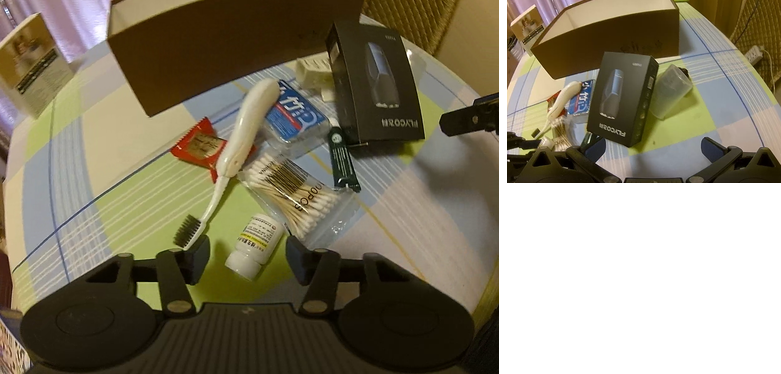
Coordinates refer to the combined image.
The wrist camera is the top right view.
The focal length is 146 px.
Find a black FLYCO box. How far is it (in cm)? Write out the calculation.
Pixel: (622, 97)
Edges: (611, 140), (632, 53)
Size in the image = sqrt((632 - 611)**2 + (140 - 53)**2) = 89 px
True size ~ 12.6 cm
Depth = focal length * true size / size in the image = 146 * 12.6 / 89 = 20.7 cm
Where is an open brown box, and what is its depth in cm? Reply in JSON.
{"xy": [607, 46], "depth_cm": 27.4}
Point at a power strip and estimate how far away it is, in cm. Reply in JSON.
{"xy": [753, 54], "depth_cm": 57.5}
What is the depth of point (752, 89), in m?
0.252
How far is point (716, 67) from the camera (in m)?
0.292
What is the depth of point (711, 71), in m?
0.288
